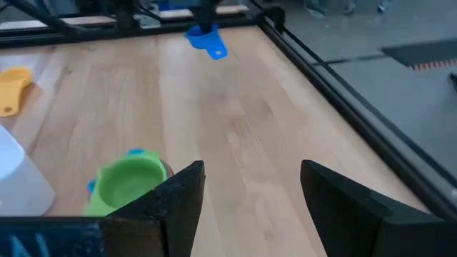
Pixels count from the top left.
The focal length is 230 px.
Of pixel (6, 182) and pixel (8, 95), pixel (8, 95) is lower.
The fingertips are seven inches off the table.
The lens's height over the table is ten inches.
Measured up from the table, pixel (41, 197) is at one inch.
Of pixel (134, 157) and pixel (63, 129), pixel (63, 129) is lower.
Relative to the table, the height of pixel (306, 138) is zero inches.
